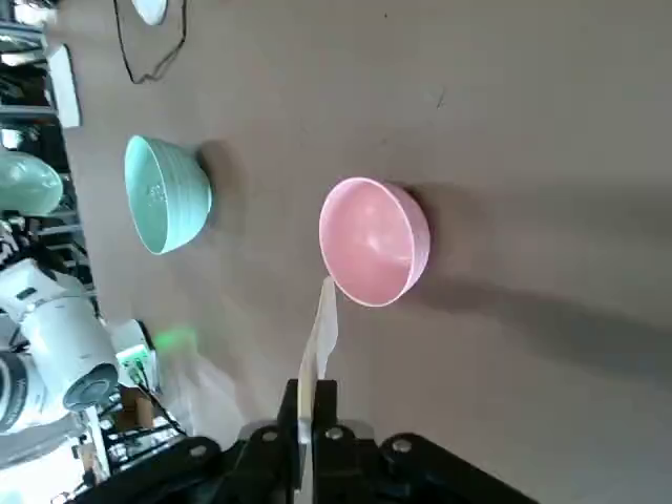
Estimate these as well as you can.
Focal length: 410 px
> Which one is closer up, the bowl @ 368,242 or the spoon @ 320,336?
spoon
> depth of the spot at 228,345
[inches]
31.2
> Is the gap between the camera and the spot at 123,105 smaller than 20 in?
No
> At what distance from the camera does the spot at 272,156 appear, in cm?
55.2
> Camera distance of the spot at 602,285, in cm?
28.5
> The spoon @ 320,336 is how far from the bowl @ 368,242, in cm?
25.8
